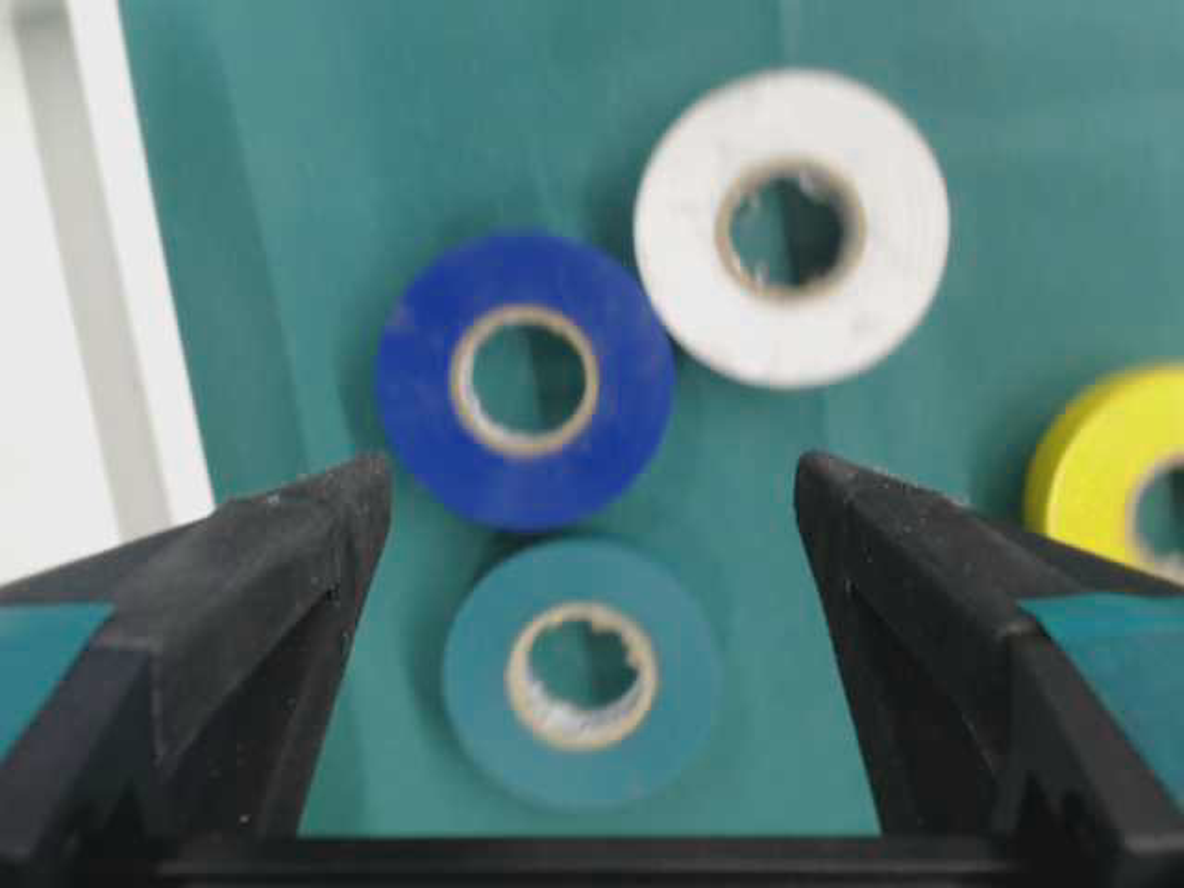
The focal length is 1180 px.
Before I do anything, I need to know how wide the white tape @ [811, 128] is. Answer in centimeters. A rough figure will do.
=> 8 cm.
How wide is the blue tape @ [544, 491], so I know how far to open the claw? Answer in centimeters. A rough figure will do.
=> 7 cm.
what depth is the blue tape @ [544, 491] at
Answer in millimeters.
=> 296 mm.
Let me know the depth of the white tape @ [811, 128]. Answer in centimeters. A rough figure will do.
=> 29 cm.
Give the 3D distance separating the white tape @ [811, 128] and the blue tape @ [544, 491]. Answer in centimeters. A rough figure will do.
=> 11 cm.
